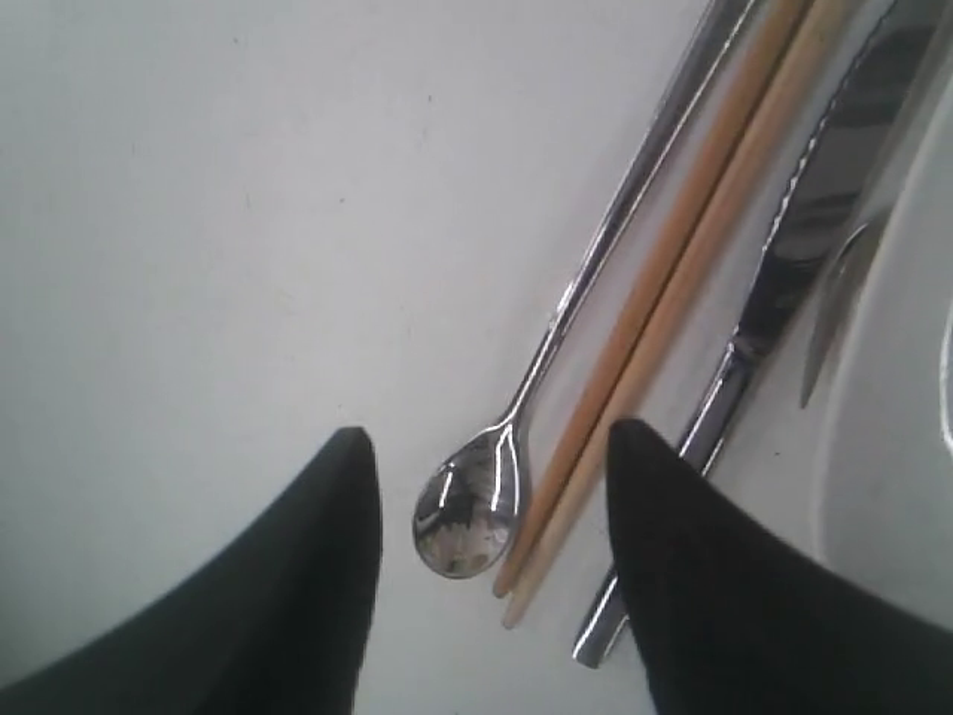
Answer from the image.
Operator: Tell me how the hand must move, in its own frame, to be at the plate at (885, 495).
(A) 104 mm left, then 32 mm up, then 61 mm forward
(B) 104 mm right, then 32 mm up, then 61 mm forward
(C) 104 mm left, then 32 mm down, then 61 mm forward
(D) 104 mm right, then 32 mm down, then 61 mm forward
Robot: D
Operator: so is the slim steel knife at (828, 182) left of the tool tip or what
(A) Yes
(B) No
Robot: B
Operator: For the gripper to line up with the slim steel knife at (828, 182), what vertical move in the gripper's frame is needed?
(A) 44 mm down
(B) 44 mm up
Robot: B
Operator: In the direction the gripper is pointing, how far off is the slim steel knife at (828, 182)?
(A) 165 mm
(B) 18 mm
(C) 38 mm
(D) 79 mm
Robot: D
